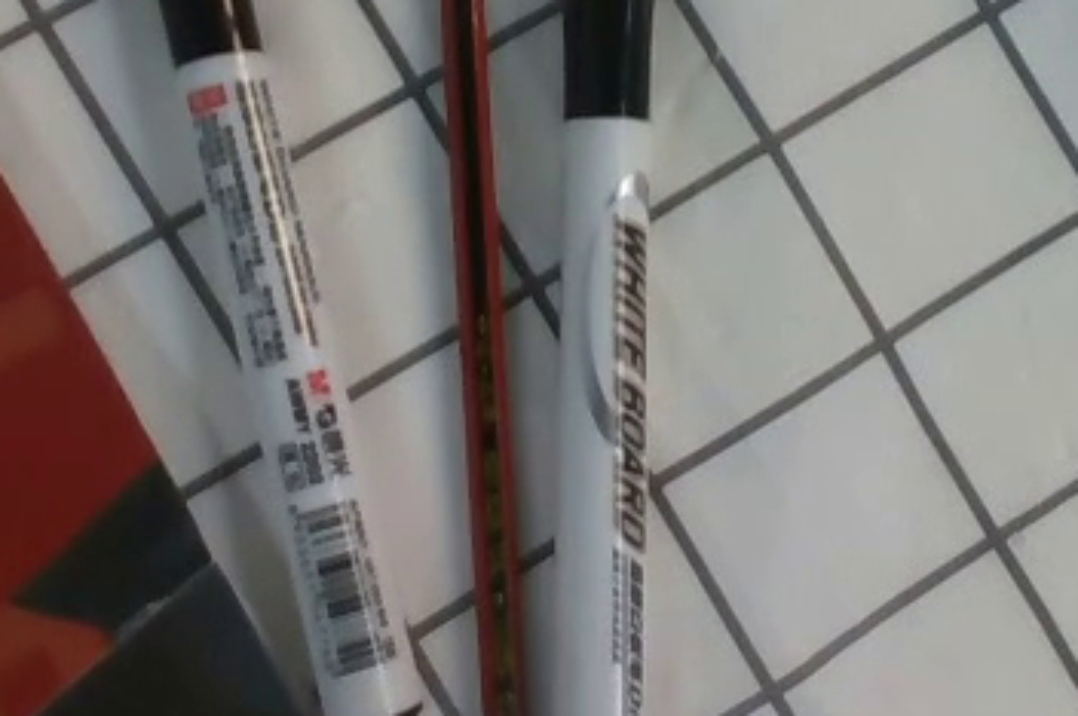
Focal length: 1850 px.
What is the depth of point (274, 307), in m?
0.29
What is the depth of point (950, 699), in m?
0.31
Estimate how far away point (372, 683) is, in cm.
28.9
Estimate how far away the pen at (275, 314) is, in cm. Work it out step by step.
Actual span ~ 1.3 cm
Endpoints: (235, 324), (318, 304)
Span in the image = sqrt((318 - 235)**2 + (324 - 304)**2) = 85 px
Depth = focal length * actual span / span in the image = 1850 * 1.3 / 85 = 28.3 cm
